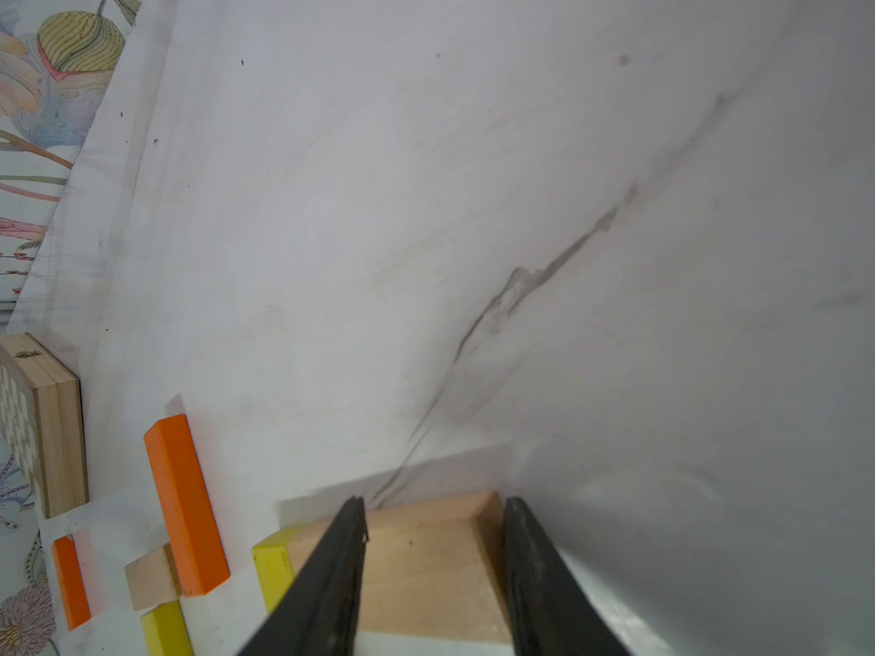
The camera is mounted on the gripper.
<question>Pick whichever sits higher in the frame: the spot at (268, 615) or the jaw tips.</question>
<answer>the jaw tips</answer>
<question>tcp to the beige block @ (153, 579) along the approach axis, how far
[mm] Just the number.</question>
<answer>69</answer>
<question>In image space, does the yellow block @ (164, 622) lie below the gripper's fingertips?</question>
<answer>yes</answer>
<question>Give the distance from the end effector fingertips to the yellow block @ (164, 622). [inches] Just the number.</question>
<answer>9.9</answer>
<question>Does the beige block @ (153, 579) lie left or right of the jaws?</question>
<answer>left</answer>
